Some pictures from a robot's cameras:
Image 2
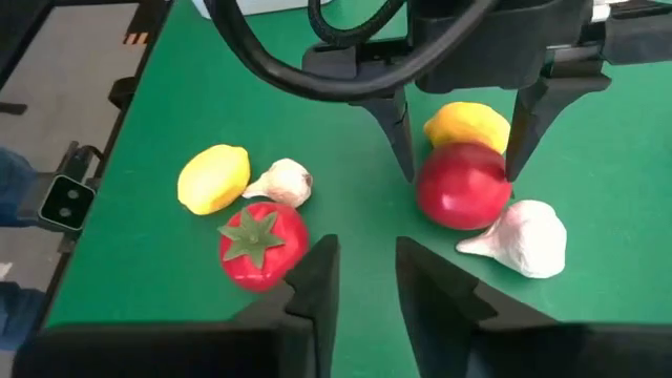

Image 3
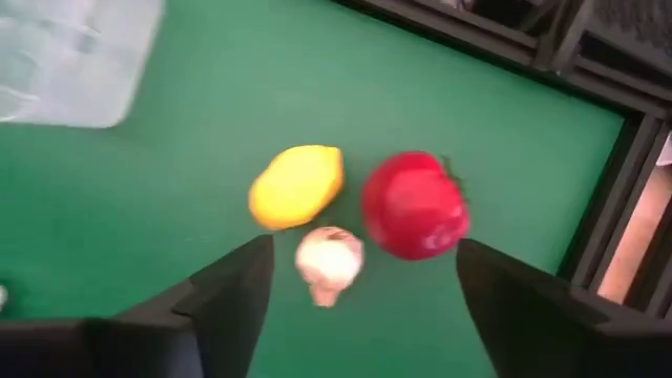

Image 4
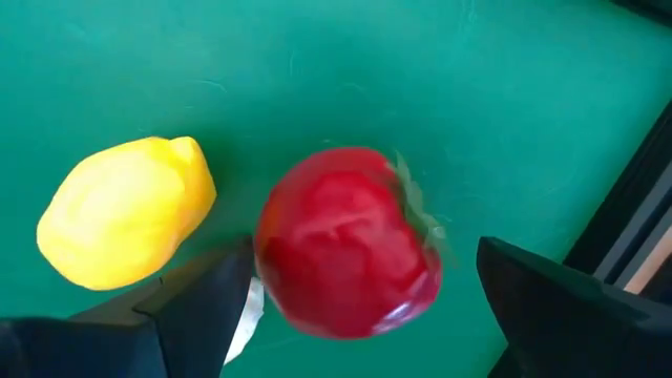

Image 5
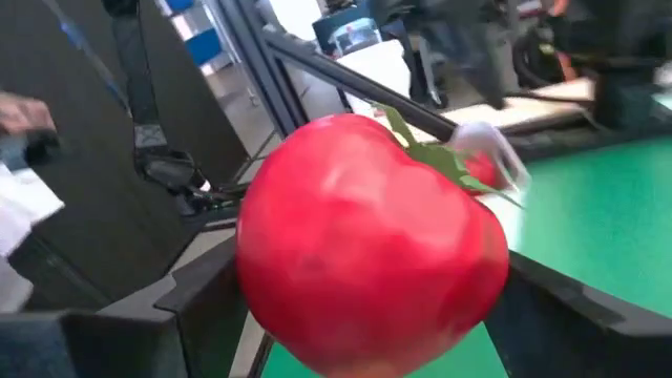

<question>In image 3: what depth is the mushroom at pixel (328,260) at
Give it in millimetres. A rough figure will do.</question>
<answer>About 218 mm</answer>
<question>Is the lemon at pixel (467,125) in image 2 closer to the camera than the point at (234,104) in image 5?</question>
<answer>Yep</answer>
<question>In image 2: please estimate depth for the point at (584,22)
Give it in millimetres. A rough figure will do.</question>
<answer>About 151 mm</answer>
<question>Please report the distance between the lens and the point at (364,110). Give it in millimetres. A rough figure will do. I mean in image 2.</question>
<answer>About 343 mm</answer>
